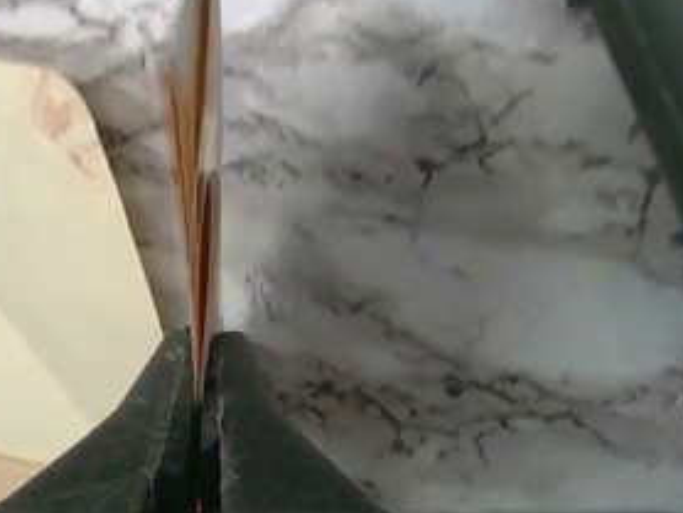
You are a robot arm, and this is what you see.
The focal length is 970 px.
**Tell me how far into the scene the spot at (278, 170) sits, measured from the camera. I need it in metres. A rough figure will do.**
Close to 0.20 m.

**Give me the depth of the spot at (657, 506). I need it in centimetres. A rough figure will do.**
It's about 19 cm away.

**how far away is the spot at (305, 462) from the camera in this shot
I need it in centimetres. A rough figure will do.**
Around 9 cm.

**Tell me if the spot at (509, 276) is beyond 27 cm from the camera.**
No.

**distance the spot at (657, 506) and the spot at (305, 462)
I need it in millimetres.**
113 mm

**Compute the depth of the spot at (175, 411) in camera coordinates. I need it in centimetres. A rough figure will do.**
That's 11 cm.

